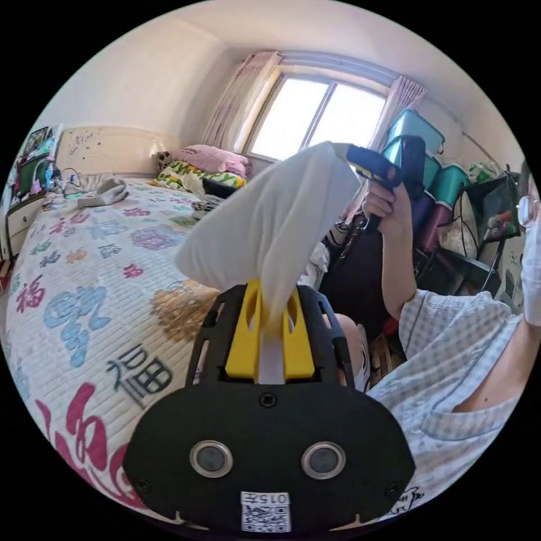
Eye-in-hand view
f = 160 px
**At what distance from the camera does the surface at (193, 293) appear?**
About 0.286 m

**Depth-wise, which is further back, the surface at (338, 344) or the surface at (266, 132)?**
The surface at (266, 132)

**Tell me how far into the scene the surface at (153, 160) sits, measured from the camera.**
About 1.311 m

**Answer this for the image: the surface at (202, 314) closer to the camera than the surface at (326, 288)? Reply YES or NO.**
YES

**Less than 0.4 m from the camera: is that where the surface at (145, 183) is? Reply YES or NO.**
NO

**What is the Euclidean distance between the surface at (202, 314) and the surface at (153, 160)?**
About 2.302 m

